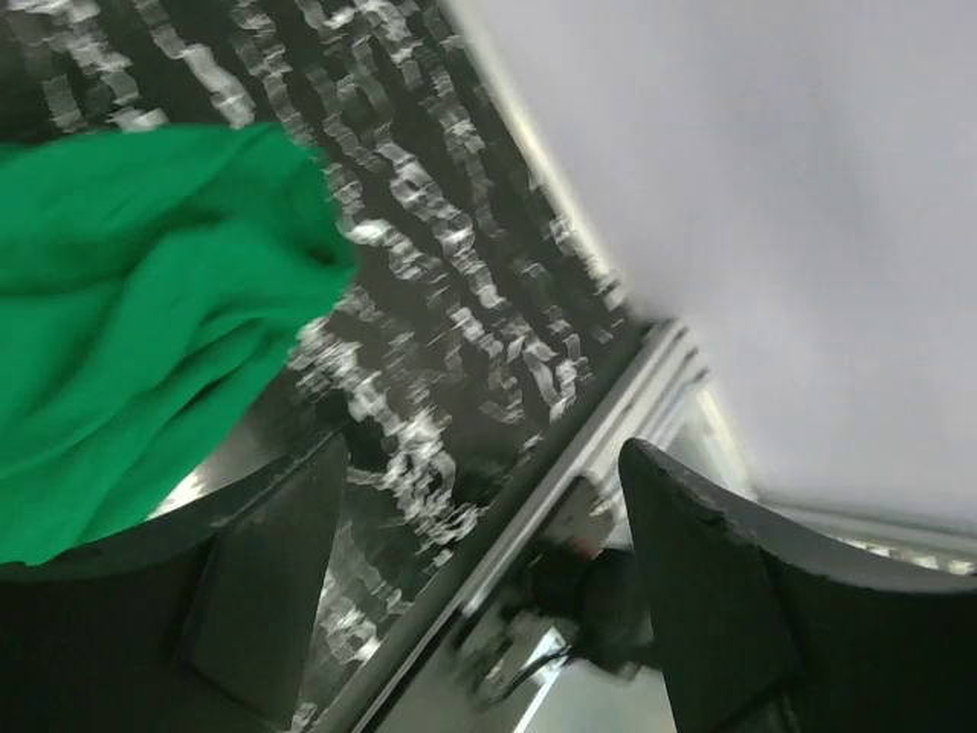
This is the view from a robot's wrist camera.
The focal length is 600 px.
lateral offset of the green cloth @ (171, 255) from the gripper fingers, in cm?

Should be 16.6 centimeters left.

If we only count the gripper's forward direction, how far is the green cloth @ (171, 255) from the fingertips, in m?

0.163 meters.

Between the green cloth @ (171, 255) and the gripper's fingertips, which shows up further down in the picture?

The gripper's fingertips are further down in the picture.

